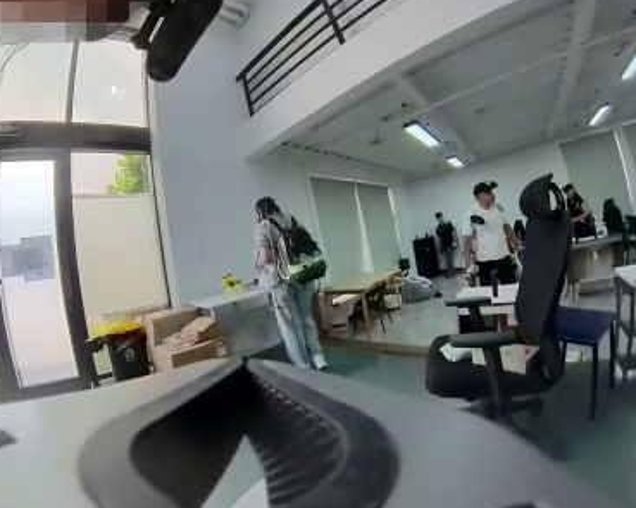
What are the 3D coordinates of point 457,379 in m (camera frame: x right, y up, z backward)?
(0.567, -0.494, -0.976)

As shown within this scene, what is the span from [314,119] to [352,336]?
7.569ft

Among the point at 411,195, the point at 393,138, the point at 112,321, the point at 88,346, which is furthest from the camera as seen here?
the point at 411,195

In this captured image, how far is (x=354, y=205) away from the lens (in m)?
4.30

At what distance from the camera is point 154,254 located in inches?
85.80

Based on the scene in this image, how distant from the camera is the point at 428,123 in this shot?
10.457 feet

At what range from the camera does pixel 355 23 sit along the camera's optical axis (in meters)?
1.90

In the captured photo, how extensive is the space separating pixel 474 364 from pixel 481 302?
36.3 cm

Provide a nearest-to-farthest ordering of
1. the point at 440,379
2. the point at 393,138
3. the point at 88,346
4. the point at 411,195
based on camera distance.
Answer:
1. the point at 440,379
2. the point at 88,346
3. the point at 393,138
4. the point at 411,195

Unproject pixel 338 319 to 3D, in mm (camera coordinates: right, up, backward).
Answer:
(255, -771, -3101)

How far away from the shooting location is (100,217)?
5.970ft

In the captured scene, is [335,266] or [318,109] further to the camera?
[335,266]

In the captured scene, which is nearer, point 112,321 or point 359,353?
point 112,321

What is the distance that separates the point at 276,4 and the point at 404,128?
2.12 meters

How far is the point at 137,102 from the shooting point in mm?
2093

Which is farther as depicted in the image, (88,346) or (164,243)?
(164,243)

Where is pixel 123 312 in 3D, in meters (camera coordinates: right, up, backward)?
(-1.707, -0.565, -1.898)

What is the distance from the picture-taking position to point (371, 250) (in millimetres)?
4481

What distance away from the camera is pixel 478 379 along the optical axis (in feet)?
3.07

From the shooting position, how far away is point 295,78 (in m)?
2.42

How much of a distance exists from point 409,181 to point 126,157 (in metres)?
5.06

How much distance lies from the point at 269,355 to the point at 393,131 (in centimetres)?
313.6

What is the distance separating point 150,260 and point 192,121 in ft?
5.06
